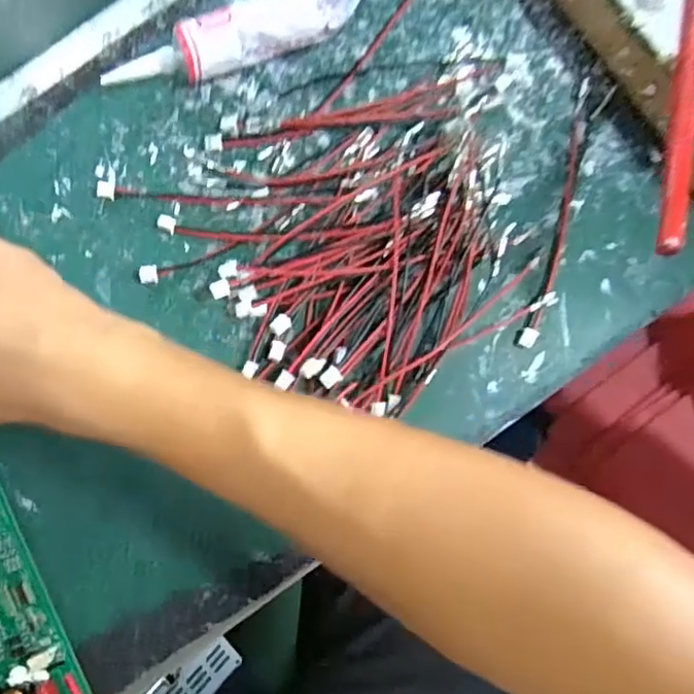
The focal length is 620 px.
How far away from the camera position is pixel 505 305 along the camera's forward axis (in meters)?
0.331

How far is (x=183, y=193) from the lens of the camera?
0.311 m

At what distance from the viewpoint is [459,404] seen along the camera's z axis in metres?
0.320

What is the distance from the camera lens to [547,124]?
34.7cm

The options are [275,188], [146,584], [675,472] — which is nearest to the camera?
[146,584]

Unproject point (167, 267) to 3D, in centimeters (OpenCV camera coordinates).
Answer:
(-9.0, -4.0, 30.4)

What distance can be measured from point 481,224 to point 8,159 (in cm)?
23.5

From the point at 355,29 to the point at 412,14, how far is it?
0.030 meters

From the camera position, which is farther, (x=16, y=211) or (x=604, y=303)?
(x=604, y=303)

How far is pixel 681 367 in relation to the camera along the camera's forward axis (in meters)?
0.876

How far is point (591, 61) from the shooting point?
1.165 feet

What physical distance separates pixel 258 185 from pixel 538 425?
0.581m

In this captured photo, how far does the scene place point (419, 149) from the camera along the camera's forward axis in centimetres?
32.4

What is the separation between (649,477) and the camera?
0.838m

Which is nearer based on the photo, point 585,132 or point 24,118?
point 24,118

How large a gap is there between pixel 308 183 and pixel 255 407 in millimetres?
165

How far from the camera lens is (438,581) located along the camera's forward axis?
0.631 ft

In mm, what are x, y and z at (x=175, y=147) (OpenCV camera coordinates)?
(-87, -99, 313)

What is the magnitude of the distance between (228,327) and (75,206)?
98mm

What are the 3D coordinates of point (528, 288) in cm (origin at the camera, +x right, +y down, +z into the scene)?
(8.9, -2.8, 33.4)

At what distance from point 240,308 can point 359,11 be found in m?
0.165

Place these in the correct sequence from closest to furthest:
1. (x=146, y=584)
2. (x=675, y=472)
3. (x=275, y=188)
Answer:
(x=146, y=584) → (x=275, y=188) → (x=675, y=472)

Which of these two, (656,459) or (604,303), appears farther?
(656,459)
